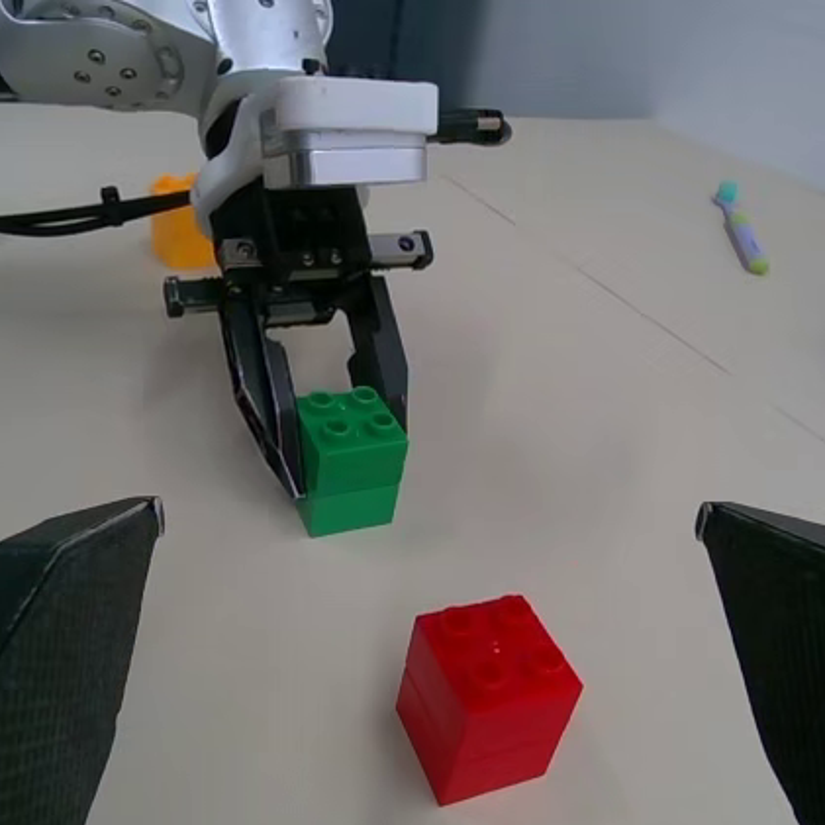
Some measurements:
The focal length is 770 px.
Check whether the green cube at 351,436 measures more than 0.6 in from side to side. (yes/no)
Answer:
Yes
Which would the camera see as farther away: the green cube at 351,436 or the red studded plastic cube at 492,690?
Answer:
The green cube
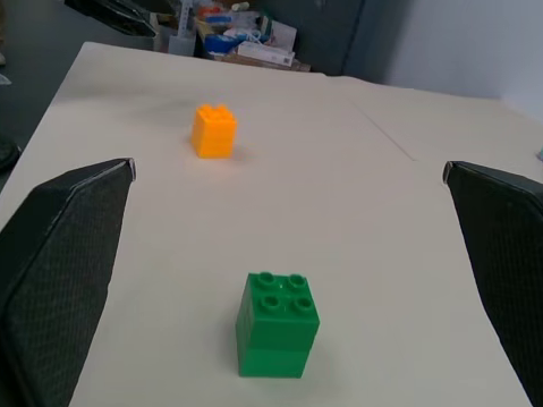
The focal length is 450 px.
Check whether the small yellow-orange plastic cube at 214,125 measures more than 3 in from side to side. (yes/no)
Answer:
No
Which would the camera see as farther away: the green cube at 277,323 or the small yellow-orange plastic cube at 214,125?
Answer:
The small yellow-orange plastic cube
